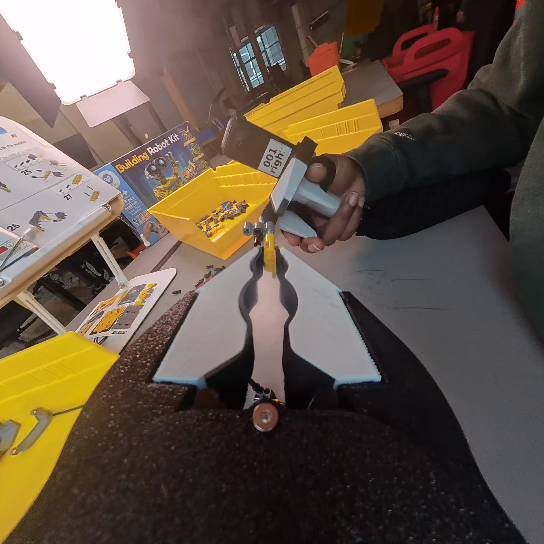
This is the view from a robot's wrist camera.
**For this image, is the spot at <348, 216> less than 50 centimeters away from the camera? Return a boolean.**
True

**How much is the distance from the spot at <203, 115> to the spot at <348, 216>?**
Close to 4515 millimeters.

